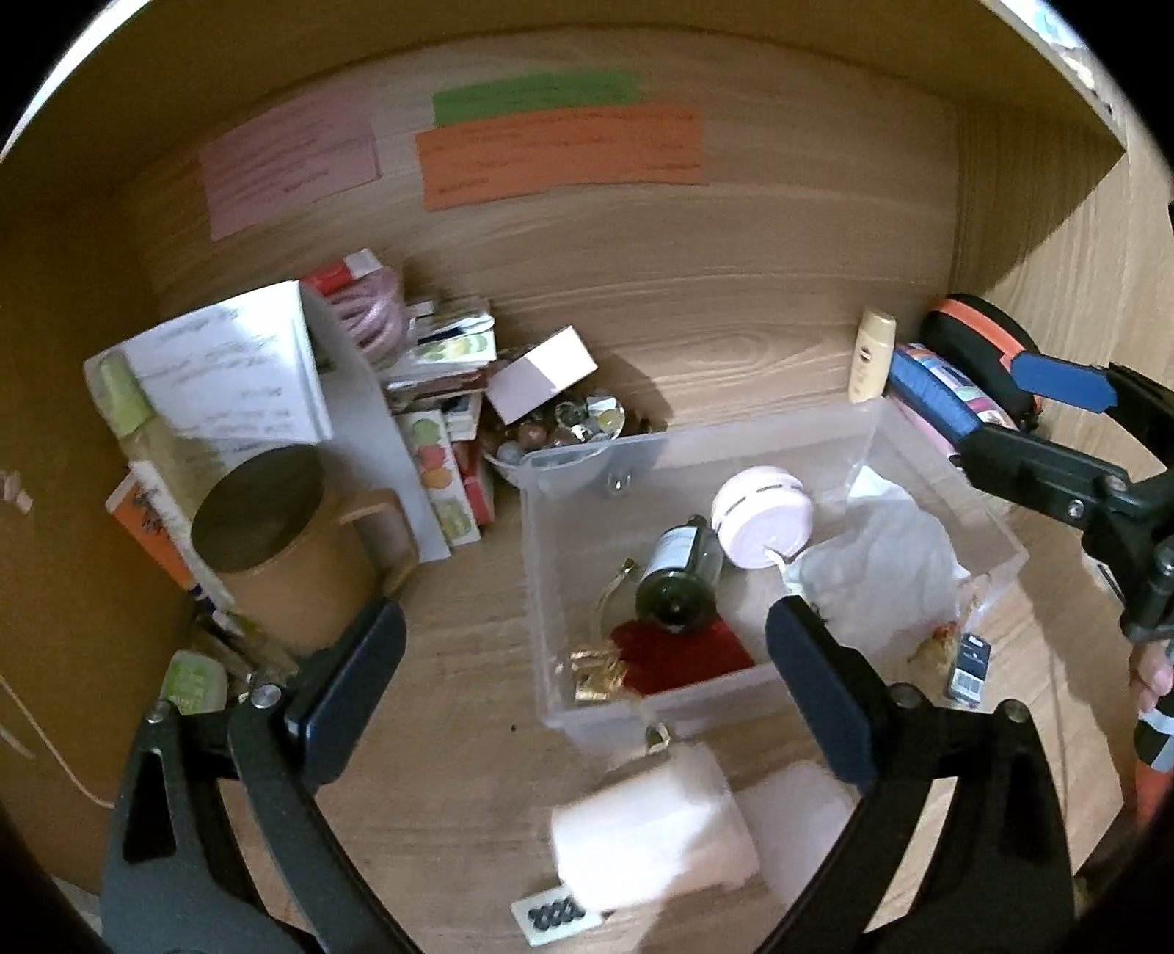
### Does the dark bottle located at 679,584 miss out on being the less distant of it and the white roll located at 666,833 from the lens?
Yes.

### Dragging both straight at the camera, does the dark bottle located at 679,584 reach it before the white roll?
No.

